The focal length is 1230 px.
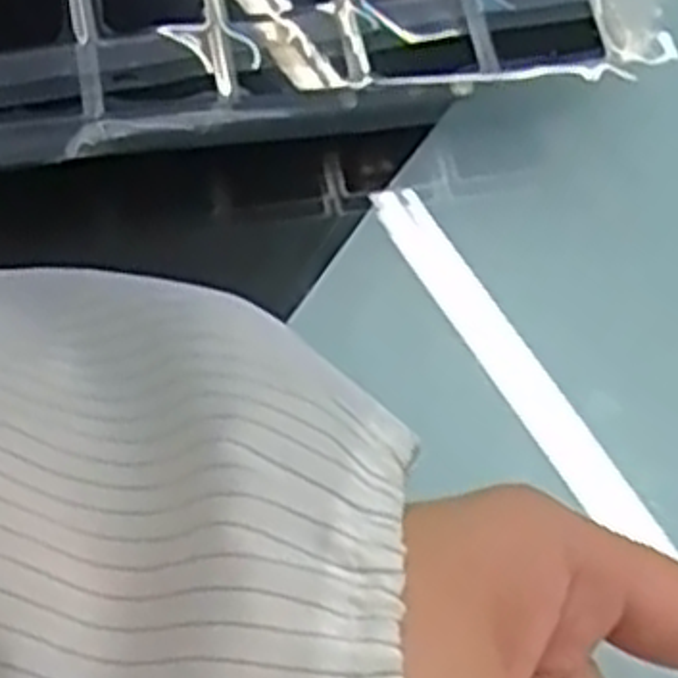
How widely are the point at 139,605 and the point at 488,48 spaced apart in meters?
0.175

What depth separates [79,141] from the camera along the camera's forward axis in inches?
11.62

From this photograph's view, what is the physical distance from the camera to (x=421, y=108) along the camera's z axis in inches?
12.44

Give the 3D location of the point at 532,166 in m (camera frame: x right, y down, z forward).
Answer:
(0.167, -0.151, 1.081)

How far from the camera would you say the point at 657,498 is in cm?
127.5

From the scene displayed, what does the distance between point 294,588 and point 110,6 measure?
0.167 metres

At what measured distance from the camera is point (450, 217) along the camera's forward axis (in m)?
1.119

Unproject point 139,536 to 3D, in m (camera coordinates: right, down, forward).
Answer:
(-0.033, 0.032, 0.201)

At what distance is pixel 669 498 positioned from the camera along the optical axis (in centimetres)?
127.0

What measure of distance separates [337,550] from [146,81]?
0.145 m

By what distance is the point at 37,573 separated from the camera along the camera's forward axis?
0.645 ft

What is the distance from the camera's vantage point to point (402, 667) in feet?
0.620

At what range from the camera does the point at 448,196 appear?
1110mm

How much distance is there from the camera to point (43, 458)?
0.211 metres

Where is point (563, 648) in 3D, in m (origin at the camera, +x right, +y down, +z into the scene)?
(0.040, 0.055, 0.228)

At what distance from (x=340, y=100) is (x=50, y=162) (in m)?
0.073
